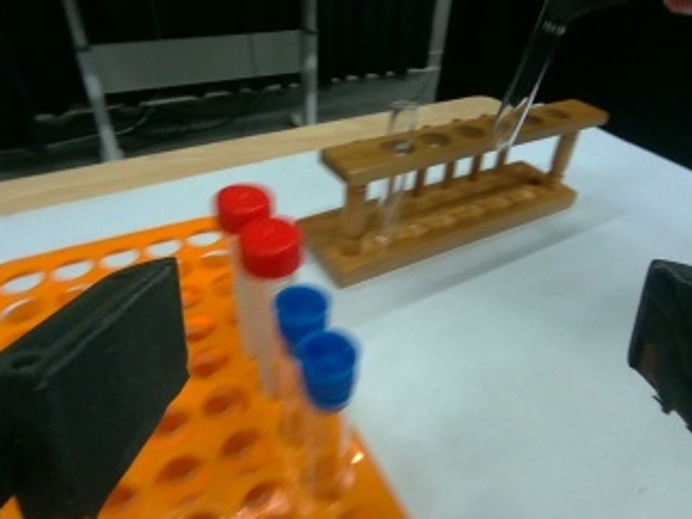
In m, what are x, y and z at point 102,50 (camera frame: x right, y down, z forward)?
(-0.761, -0.655, 1.494)

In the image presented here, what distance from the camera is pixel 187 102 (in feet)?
7.021

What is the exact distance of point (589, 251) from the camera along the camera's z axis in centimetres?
36.0

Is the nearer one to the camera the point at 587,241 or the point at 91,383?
the point at 91,383

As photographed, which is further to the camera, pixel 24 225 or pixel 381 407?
pixel 24 225

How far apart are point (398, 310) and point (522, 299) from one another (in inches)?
3.41

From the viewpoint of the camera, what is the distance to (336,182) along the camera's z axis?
16.69 inches

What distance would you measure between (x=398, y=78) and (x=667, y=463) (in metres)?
2.630

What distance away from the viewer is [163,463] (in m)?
0.166

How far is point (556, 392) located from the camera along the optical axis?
25.5cm

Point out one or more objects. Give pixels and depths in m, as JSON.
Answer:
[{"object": "orange rack", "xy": [197, 414], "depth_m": 0.182}, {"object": "wooden rack", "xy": [446, 182], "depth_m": 0.390}]

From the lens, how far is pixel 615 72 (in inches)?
39.73

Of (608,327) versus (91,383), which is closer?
(91,383)

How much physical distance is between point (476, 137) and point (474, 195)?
0.074 metres

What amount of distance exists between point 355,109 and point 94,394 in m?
2.291

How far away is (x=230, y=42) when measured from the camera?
65.61 inches

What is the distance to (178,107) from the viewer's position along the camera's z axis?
82.41 inches

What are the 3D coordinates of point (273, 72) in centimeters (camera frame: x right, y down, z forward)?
(-27.8, -72.2, 182.3)
